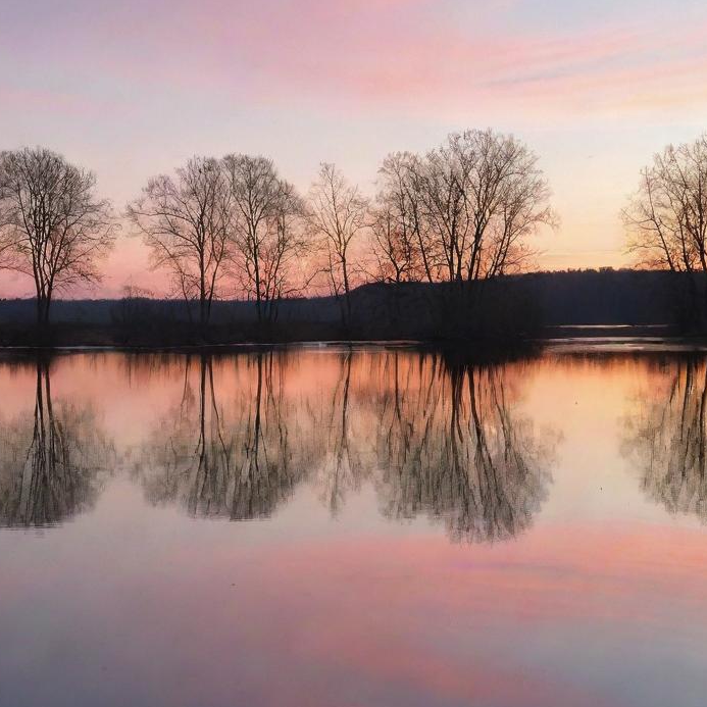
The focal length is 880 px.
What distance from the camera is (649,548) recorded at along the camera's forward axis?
24.1 ft

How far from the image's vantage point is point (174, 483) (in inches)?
399

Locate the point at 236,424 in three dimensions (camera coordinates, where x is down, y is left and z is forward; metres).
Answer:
(1.24, 2.04, 15.14)

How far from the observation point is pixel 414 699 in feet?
14.5

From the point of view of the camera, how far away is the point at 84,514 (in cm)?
856

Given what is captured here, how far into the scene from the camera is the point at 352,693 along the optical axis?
14.8 ft

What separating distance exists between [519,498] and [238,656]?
4.89 m

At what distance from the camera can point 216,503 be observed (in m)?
9.08

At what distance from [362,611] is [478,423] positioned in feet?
31.5

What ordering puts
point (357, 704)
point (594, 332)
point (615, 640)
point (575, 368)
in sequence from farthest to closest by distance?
point (594, 332)
point (575, 368)
point (615, 640)
point (357, 704)

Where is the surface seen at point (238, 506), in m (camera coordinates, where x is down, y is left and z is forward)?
(1.57, 1.18, 8.94)

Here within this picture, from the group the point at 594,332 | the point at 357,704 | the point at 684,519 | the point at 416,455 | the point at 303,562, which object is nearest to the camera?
the point at 357,704

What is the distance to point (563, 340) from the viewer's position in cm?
5639

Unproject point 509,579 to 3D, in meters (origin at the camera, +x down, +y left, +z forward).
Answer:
(1.64, -1.13, 6.40)

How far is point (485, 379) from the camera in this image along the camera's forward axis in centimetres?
2553

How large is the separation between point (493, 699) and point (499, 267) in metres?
49.1

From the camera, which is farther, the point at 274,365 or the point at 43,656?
the point at 274,365

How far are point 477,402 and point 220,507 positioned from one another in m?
10.6

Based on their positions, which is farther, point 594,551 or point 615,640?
point 594,551

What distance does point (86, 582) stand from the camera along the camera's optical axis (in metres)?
6.36

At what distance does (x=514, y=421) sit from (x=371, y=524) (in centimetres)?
764

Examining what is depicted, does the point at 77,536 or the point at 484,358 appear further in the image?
the point at 484,358

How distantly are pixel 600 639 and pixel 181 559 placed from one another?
10.9 feet
